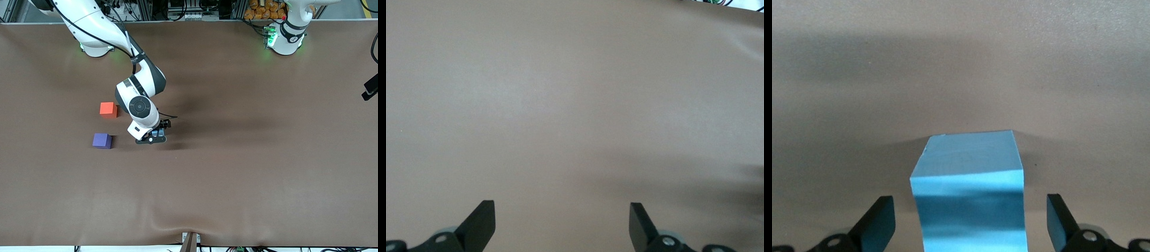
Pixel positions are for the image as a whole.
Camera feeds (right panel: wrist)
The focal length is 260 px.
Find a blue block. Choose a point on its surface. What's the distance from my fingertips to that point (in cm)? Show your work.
Where the fingertips would meet: at (971, 200), depth ≈ 16.4 cm
Blue block: at (970, 202), depth ≈ 13.4 cm
Forward = object depth - fingertip depth = 13.4 - 16.4 = -3.0 cm
Right of the fingertips ≈ 0.2 cm
Down from the fingertips ≈ -1.0 cm
Total distance = √(forward² + right² + down²) = √((-3.0)² + 0.2² + (-1.0)²) = 3.2 cm
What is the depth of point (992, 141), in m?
0.172
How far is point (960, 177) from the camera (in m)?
0.131
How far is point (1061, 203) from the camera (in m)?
0.134
